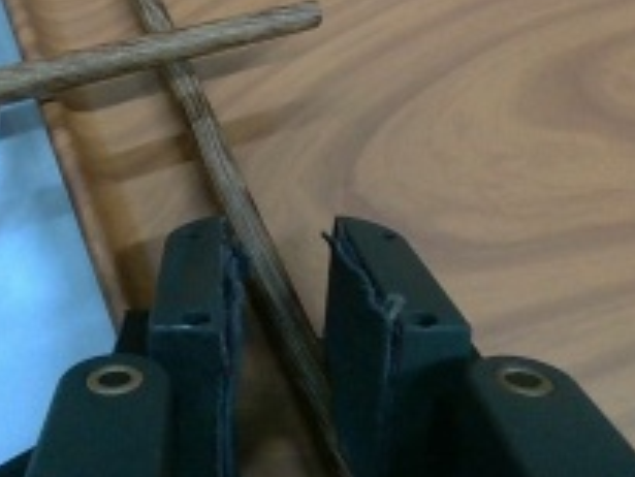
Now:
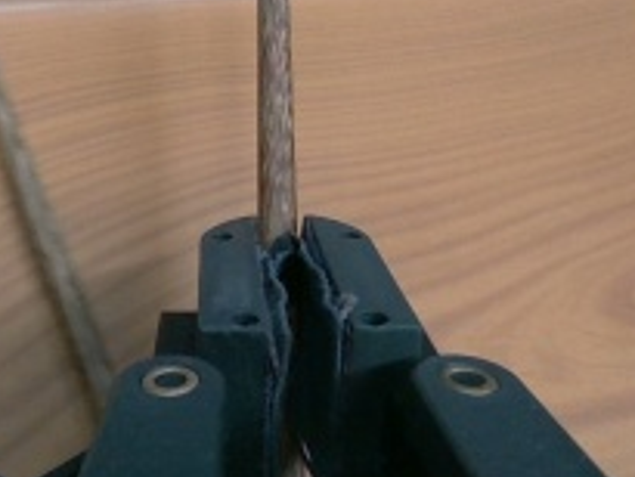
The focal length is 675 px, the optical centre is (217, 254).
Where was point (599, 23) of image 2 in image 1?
out of view
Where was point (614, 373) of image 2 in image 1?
out of view
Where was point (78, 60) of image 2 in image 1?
out of view
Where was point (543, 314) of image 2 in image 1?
out of view
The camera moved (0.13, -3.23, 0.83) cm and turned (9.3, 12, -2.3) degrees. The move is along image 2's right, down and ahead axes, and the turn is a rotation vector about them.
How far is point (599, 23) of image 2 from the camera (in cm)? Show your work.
In image 1: out of view, so can't triangulate
Depth ≈ 23.7 cm
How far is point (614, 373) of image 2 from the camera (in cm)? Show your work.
In image 1: out of view, so can't triangulate
Depth ≈ 16.0 cm
